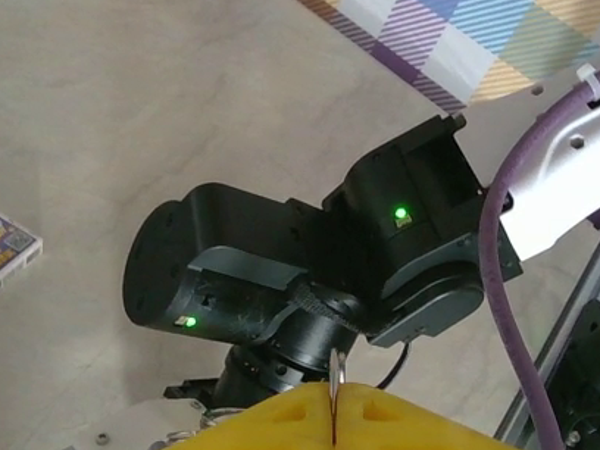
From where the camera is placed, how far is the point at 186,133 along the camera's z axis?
1.946 feet

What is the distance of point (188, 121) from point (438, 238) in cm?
41.8

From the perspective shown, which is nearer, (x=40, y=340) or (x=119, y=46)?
(x=40, y=340)

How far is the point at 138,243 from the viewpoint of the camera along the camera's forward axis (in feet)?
0.904

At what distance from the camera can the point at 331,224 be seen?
0.940 feet

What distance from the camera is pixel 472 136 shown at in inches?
10.17

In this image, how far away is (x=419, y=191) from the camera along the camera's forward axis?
0.258 m

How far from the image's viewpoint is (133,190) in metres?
0.523

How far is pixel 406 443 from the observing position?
0.238ft

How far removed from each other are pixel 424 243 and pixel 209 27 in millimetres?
580

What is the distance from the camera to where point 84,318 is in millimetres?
430

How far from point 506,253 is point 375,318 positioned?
66 millimetres

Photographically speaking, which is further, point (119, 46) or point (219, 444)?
point (119, 46)

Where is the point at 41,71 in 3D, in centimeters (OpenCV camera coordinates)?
(-25.9, -15.5, 58.4)

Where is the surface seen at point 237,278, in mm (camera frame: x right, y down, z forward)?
(-26, 23, 249)

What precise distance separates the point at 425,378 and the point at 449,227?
281 mm

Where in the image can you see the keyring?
(336, 368)
